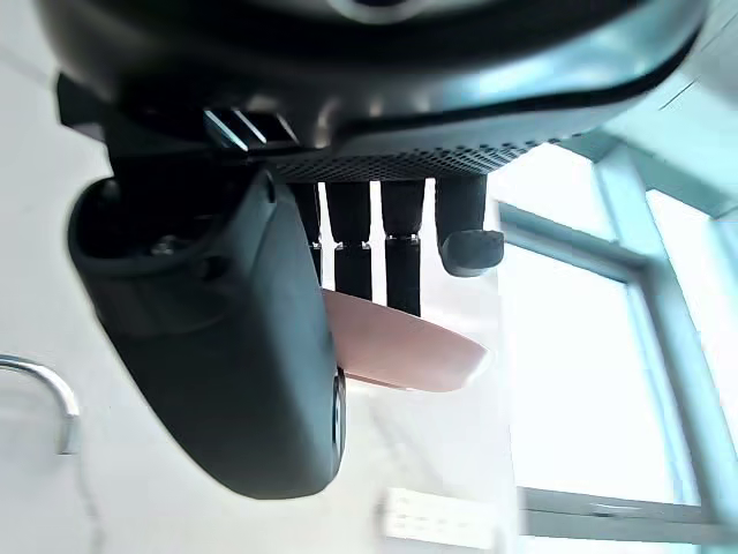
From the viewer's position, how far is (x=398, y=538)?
24.41 inches

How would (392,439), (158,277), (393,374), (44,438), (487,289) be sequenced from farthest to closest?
(487,289)
(392,439)
(44,438)
(393,374)
(158,277)

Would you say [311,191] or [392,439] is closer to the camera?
[311,191]

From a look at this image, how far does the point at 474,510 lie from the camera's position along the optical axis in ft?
2.311

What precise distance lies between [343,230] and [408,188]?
0.108 feet

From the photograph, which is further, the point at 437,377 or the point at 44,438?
the point at 44,438

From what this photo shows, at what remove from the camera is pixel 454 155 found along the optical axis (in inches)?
3.12

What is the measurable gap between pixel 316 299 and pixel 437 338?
52 millimetres

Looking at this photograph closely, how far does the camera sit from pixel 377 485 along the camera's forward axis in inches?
25.22

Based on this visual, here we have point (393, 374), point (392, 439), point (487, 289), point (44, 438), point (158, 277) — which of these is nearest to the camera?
point (158, 277)

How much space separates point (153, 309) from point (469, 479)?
81.8 centimetres

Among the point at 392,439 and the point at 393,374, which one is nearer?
the point at 393,374

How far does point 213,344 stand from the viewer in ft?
0.178

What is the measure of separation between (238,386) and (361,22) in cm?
5.8

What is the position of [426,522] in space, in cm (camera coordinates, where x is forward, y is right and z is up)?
(64.7, 9.1, -44.9)

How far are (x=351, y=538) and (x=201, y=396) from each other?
2.215 ft

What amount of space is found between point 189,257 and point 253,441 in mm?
44

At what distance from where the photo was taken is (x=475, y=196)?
121mm

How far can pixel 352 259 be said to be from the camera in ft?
0.492

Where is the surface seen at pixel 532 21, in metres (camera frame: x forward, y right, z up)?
(0.040, 0.018, 0.030)

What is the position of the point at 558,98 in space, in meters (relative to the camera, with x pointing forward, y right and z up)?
(0.053, 0.028, 0.028)

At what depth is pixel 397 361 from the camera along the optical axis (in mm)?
117

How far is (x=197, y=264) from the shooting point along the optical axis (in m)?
0.047
